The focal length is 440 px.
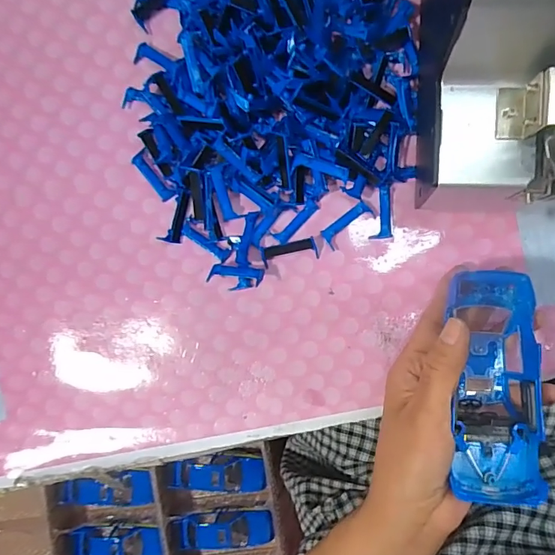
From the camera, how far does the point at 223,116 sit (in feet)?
0.969

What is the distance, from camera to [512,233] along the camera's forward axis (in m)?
0.283

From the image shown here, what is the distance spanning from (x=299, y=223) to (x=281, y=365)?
3.99 inches

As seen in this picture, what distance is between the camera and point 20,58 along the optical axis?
34.2 centimetres

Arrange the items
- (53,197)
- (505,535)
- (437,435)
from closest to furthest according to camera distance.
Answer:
(437,435) < (505,535) < (53,197)

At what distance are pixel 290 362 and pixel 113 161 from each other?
0.625 ft

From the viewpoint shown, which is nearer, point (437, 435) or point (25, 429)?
point (437, 435)

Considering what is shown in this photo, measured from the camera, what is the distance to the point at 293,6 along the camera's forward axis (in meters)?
0.289

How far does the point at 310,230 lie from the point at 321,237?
0.034ft

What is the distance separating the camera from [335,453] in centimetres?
42.8

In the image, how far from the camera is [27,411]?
0.347 meters

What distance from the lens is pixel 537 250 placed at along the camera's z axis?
0.917ft

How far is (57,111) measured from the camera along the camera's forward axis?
0.339 m

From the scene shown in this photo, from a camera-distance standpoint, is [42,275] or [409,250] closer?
[409,250]

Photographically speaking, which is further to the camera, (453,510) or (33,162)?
(33,162)

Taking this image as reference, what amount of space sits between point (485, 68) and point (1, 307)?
1.154 feet

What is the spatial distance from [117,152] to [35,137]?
0.060 meters

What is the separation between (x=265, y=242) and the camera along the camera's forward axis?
0.312m

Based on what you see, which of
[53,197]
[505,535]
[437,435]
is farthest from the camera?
[53,197]

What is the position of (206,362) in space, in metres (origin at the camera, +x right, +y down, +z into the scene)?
(-0.049, 0.061, 0.324)

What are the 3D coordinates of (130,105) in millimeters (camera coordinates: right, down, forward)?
(-99, -119, 328)

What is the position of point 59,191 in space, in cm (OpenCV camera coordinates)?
(-15.2, -6.0, 34.0)

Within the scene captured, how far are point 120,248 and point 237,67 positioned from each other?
0.488 ft
